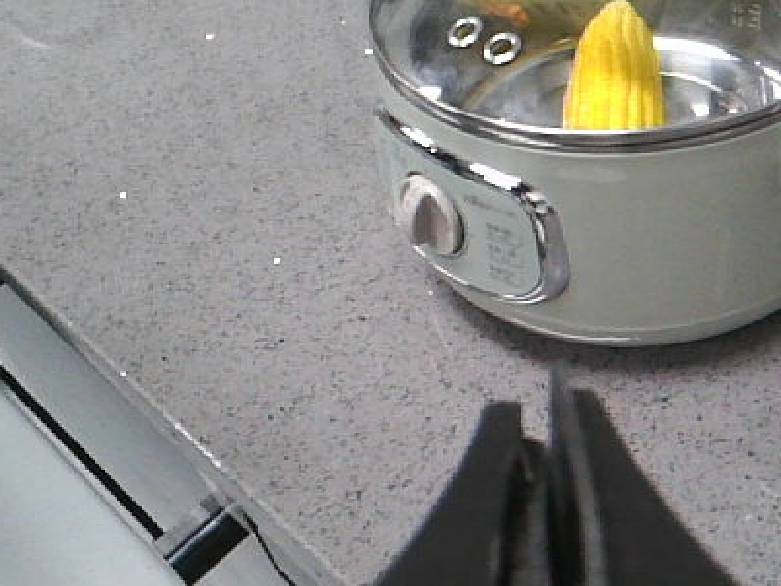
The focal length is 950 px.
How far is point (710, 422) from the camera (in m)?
0.42
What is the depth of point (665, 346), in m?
0.46
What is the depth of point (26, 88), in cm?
69.4
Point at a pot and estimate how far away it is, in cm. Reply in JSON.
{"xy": [680, 229], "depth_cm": 38.4}
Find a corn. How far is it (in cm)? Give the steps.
Position in the image: (616, 76)
Edge pixels: (574, 65), (657, 65)
Apparent size = 657 - 574 = 83 px
True size ≈ 4.2 cm
Distance = focal length * true size / apparent size = 950 * 4.2 / 83 = 48.1 cm
